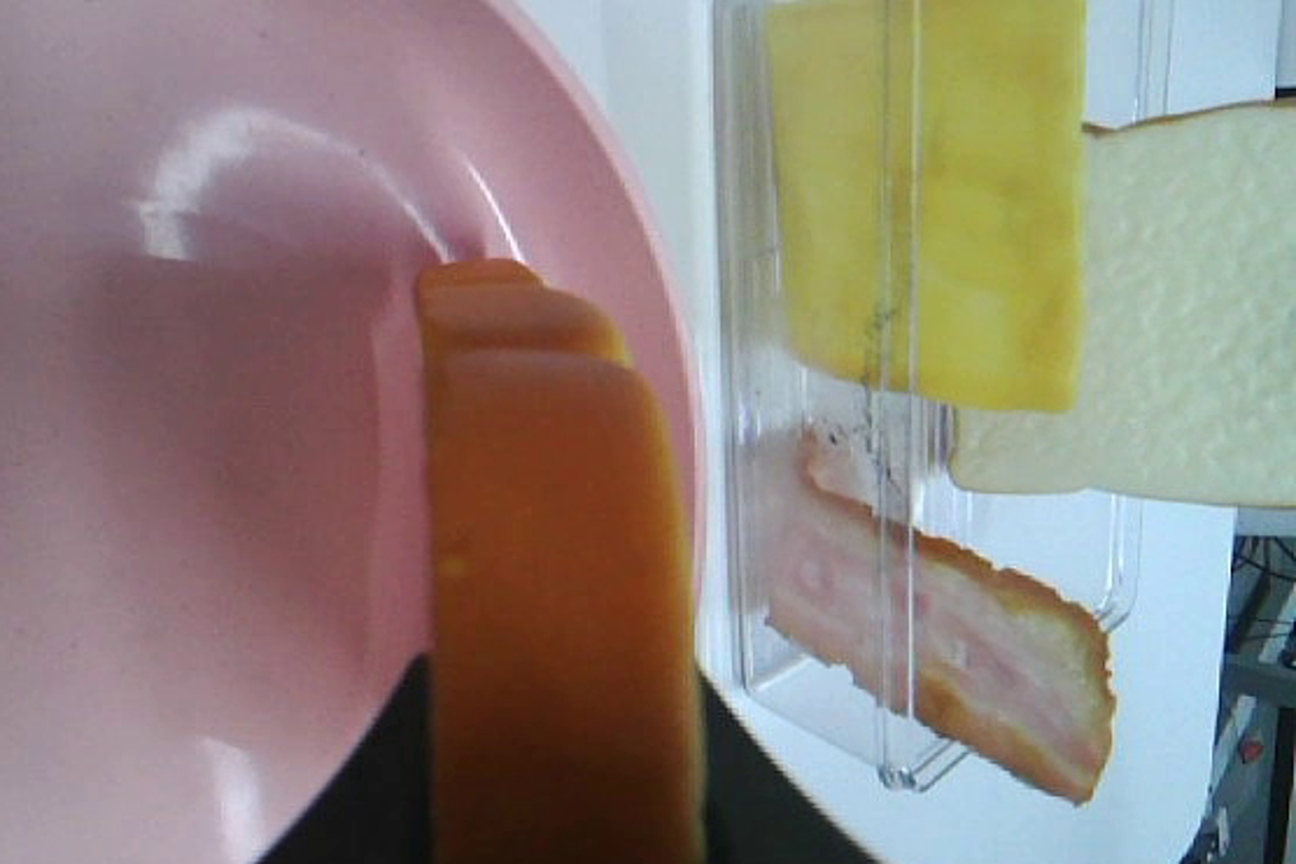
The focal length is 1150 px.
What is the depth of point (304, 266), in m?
0.187
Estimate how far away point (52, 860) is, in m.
0.175
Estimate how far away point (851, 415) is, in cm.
25.3
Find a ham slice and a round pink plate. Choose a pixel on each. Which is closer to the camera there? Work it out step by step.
Ham slice: pixel (1008, 681), depth ≈ 23.4 cm
Round pink plate: pixel (138, 175), depth ≈ 16.8 cm
Comparison: 16.8 < 23.4
Closer: round pink plate
